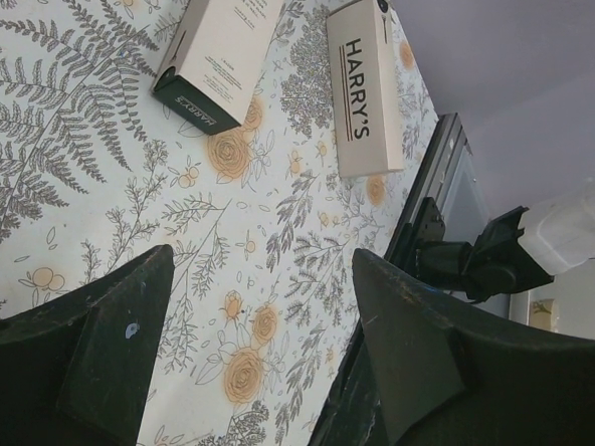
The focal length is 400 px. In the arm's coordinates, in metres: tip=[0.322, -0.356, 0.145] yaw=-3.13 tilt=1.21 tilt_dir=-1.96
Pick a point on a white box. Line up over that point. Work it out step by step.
White box: at (359, 28)
Spot straight below the gripper: (115, 261)
Offset right in the picture ~ 0.199 m
Offset up in the picture ~ 0.225 m
Picture right, in the arm's axes = (cos(yaw), sin(yaw)) = (cos(-3.13), sin(-3.13)) = (-1.000, -0.012)
Picture up, in the arm's axes = (-sin(yaw), cos(yaw)) = (0.012, -1.000)
Move = offset right * picture right + offset up * picture up = 0.199 * (-1.000, -0.012) + 0.225 * (0.012, -1.000) = (-0.196, -0.227) m
Target = tip + move = (0.322, -0.356) + (-0.196, -0.227) = (0.126, -0.583) m
Distance to move = sqrt((-0.196)**2 + (-0.227)**2) = 0.300 m
Lined up to begin with (within 0.02 m)? 0.300 >= 0.02, so no
